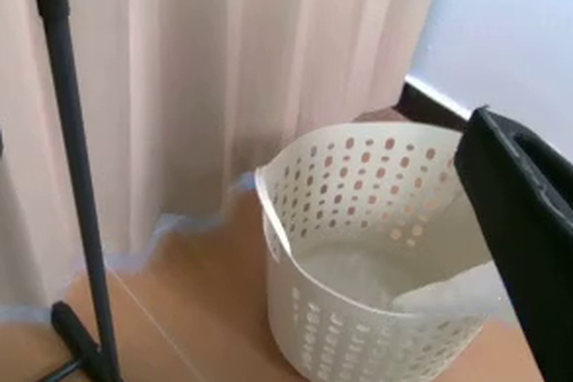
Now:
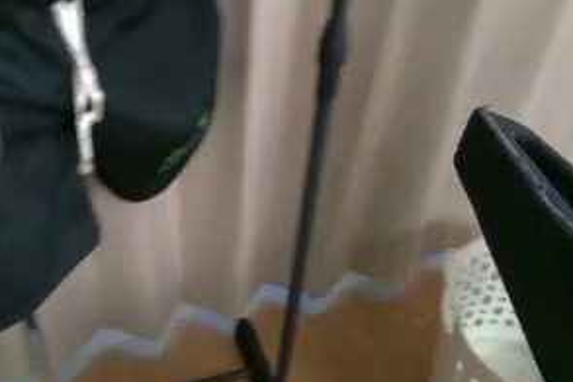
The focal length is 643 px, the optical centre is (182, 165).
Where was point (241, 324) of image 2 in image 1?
[56, 309]
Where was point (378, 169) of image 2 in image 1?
[163, 95]
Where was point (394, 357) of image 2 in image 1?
[228, 293]
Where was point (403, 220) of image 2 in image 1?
[208, 148]
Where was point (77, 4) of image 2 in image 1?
out of view
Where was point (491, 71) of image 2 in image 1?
out of view
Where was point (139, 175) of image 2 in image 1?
out of view
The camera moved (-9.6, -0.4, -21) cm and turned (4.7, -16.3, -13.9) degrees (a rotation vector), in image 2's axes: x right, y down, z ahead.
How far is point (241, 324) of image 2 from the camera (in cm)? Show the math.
Match in image 1: (56, 309)
Lens distortion: small
With the camera's turn undone = (56, 309) rotated by (-4.7, 16.3, 13.9) degrees = (201, 349)
Parallax in x = 201 − 241 = -40 px
Pixels from centre = 201 − 182 = 19 px
Depth = (focal length × move right − pixels from centre × move ahead) / parallax = (643 × (-9.6) − 19 × (-21)) / (-40) = (-6172.8 − (-399)) / (-40) = -5773.8 / (-40) = 144.3 cm
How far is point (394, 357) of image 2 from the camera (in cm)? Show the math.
Match in image 1: (228, 293)
Lens distortion: small
With the camera's turn undone = (228, 293) rotated by (-4.7, 16.3, 13.9) degrees = (380, 389)
Parallax in y = 389 − 357 = 32 px
Pixels from centre = 389 − 165 = 224 px
Depth = (focal length × move down − pixels from centre × move ahead) / parallax = (643 × (-0.4) − 224 × (-21)) / 32 = (-257.2 − (-4704)) / 32 = 4446.8 / 32 = 139.0 cm
